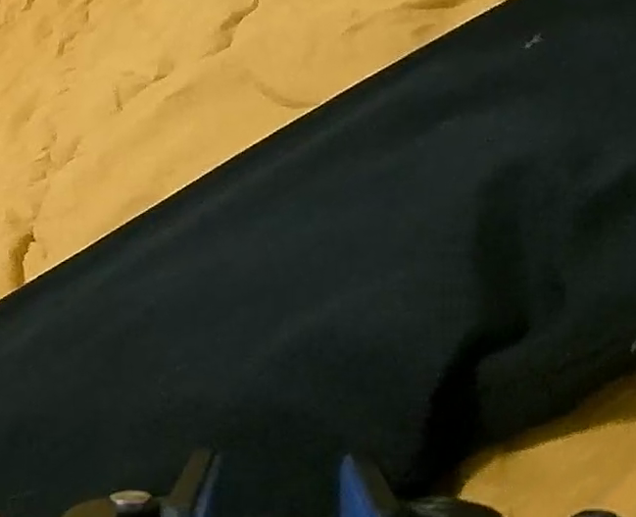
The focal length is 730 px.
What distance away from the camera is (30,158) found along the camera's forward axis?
60.0cm

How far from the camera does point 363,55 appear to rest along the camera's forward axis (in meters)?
0.354

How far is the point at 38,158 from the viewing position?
0.584 meters

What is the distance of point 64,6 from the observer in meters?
0.990

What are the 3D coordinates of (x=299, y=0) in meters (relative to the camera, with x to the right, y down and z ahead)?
(-0.011, -0.161, 0.449)

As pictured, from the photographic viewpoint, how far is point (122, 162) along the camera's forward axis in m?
0.451

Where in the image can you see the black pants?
(485, 182)

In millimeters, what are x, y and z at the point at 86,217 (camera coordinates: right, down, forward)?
(-138, -25, 432)

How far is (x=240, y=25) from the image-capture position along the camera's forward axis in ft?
1.584

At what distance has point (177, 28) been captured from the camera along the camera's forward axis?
572mm

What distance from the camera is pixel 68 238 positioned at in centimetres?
42.8
